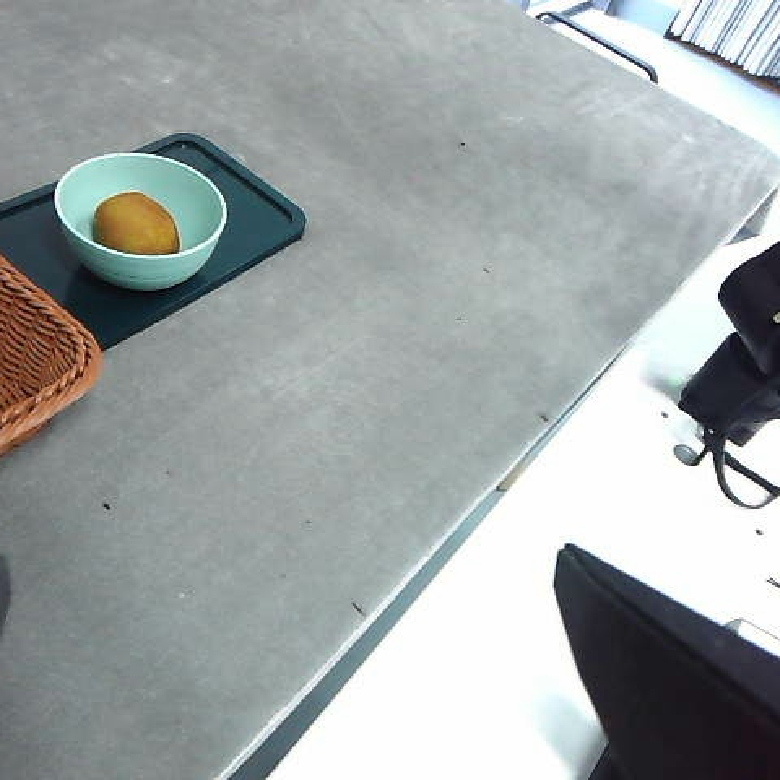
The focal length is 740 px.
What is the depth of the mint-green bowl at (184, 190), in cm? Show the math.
Physical span ≈ 12.0 cm
Edge pixels: (56, 193), (215, 246)
Span in pixels = √((215 - 56)² + (246 - 193)²) = 168 px
Distance from the camera = focal length × physical span / span in pixels = 740 × 12.0 / 168 = 52.9 cm
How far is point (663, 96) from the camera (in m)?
0.928
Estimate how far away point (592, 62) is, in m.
0.953
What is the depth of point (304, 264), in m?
0.608
